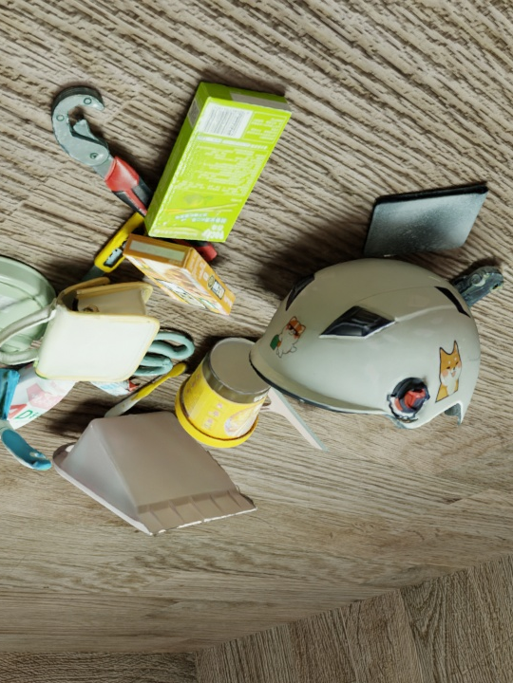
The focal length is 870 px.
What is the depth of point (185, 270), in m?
0.92
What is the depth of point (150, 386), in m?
1.25
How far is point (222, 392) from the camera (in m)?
1.12
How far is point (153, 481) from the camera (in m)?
1.22
